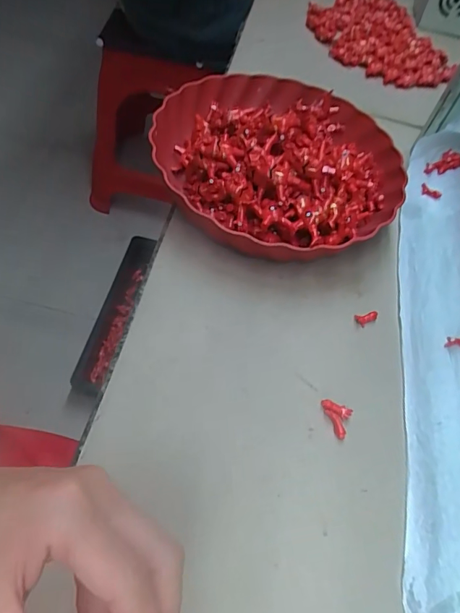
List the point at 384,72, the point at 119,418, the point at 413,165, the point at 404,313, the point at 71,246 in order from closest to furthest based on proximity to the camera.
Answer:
the point at 119,418 → the point at 404,313 → the point at 413,165 → the point at 384,72 → the point at 71,246

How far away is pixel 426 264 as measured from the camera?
0.425 m

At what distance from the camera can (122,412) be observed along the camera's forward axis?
31.7 centimetres

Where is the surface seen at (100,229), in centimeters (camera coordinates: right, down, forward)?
(-36.4, -21.6, 128.5)

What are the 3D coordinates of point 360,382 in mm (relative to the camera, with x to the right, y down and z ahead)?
(103, 60, 361)

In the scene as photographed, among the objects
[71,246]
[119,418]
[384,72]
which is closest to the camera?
[119,418]

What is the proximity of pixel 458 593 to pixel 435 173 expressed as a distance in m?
0.390

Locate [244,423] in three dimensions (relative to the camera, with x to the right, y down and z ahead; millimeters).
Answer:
(10, 85, 330)

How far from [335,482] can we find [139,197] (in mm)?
1159

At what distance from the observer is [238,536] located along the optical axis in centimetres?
28.7

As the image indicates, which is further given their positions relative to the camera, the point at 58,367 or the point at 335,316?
the point at 58,367

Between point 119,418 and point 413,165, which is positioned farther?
point 413,165

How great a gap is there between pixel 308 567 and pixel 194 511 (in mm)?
80

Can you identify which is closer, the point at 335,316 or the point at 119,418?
the point at 119,418

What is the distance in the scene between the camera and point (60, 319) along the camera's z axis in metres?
1.159

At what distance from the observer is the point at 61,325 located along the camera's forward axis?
116.4 centimetres

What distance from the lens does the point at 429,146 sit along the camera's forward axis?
48.8 centimetres

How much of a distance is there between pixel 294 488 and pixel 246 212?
0.711 feet

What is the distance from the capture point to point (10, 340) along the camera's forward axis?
46.76 inches

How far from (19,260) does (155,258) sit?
3.886 feet

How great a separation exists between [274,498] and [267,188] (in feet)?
0.788

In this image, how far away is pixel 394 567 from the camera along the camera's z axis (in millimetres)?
291

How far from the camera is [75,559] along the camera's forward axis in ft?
0.552
